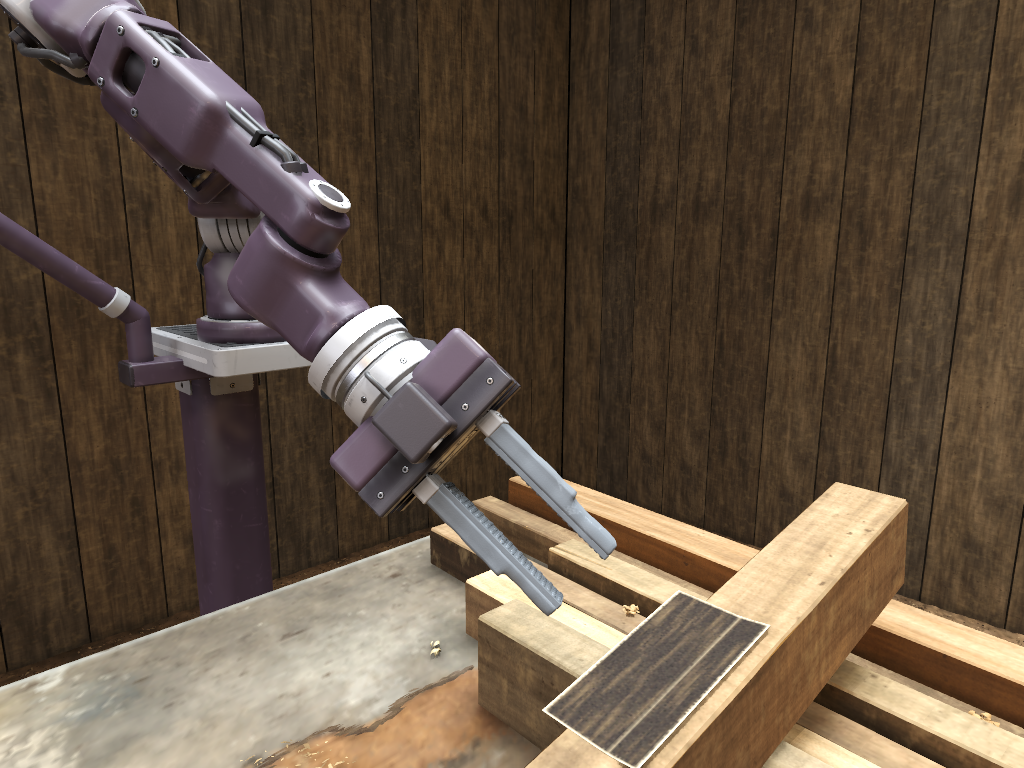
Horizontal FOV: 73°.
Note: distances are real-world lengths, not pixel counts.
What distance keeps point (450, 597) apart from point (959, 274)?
1896 millimetres

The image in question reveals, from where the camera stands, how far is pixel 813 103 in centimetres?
220.0

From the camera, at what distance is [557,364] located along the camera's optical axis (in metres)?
3.104

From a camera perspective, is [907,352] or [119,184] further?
[907,352]

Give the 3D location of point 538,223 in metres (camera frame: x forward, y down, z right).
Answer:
(2.892, -0.668, 0.110)

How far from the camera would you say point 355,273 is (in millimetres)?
2334

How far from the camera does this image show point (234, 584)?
3.118 feet

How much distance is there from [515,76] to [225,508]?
2.258m

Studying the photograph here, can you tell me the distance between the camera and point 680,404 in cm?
271.3

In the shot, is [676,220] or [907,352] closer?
[907,352]

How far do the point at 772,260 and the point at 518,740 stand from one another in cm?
214.9

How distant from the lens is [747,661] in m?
0.377

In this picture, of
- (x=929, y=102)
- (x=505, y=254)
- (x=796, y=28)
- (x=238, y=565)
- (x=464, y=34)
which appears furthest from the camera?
(x=505, y=254)

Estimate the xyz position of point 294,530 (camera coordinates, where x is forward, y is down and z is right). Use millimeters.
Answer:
(2317, 489, -725)

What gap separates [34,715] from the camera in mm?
560

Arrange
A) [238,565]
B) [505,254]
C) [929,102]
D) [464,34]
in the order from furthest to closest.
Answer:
[505,254] > [464,34] > [929,102] > [238,565]

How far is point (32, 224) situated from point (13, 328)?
0.849ft

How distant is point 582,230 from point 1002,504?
1.771 metres

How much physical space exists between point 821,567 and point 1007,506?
1960mm

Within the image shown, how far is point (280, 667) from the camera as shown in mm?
624

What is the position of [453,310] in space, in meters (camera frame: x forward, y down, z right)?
(2.648, -0.280, -0.223)

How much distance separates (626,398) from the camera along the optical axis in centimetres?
290.3

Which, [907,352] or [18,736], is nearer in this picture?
[18,736]
